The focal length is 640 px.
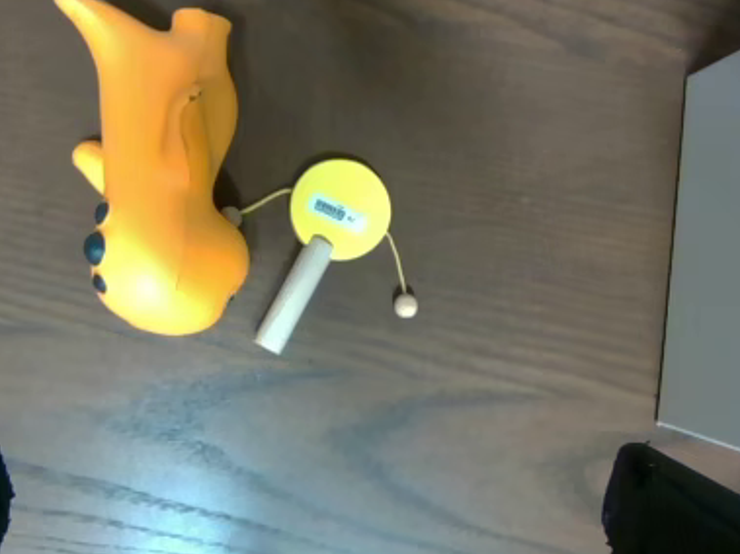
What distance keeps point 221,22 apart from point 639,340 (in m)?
0.26

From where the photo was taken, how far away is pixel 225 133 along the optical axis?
275mm

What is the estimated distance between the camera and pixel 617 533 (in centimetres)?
9.7

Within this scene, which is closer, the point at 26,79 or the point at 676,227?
the point at 26,79

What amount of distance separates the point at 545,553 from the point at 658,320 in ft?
0.44

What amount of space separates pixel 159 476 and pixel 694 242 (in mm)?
288

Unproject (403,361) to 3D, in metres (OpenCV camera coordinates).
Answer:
(0.015, 0.042, 0.326)

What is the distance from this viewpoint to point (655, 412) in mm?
348

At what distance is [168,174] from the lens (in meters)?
0.24

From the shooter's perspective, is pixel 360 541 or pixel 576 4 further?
pixel 576 4

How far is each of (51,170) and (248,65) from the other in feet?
0.37

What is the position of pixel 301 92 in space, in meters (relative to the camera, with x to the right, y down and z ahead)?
(-0.036, -0.095, 0.320)

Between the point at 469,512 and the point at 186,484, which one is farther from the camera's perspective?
the point at 469,512

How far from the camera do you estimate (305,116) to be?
0.32m

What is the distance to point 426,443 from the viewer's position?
327mm

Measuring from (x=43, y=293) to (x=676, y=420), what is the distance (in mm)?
316

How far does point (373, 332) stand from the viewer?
32.4cm

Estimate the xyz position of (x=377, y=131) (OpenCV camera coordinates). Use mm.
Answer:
(3, -75, 327)

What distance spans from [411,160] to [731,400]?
17.9 cm

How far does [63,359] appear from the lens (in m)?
0.30

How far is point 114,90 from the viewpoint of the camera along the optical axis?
0.25 m
